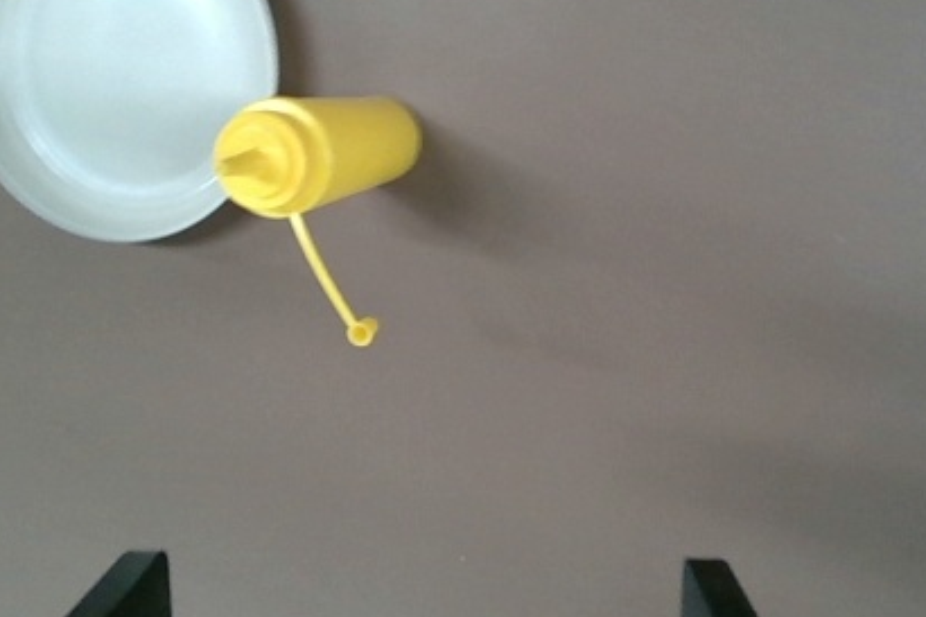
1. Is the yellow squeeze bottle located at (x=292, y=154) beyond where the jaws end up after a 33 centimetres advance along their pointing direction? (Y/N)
N.
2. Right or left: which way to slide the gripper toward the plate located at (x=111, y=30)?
From what I can see, left.
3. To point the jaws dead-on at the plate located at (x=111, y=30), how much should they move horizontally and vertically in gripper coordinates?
You'd move 20.0 centimetres left and 15.0 centimetres up.
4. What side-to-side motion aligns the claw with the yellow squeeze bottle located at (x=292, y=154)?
I'd say 6.3 centimetres left.
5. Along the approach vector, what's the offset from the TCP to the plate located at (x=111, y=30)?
About 34.8 centimetres along the axis.
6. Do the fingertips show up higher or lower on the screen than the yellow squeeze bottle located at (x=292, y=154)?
The fingertips are lower in the 2D image.
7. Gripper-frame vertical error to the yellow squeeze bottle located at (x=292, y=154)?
It's 7.9 centimetres up in the gripper's frame.
